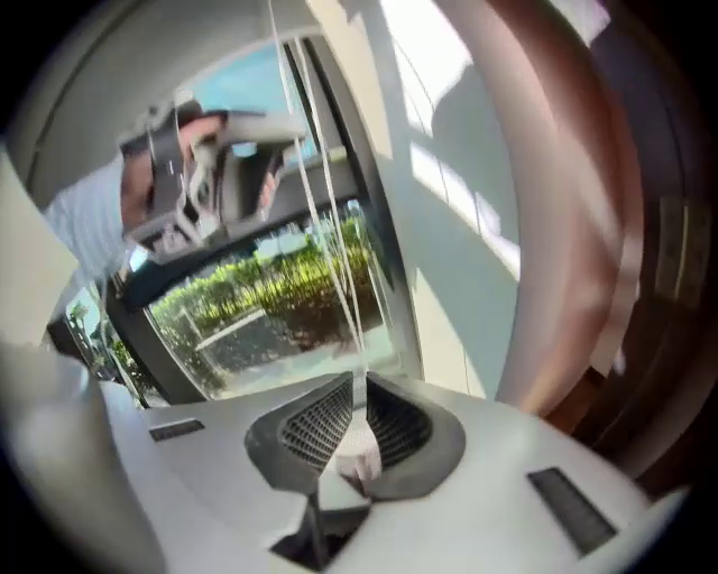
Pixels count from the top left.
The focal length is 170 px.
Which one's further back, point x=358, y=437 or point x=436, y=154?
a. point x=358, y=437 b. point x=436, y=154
a
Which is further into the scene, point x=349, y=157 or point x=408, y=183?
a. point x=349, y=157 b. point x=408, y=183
a
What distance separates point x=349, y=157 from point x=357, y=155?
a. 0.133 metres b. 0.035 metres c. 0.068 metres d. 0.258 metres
b
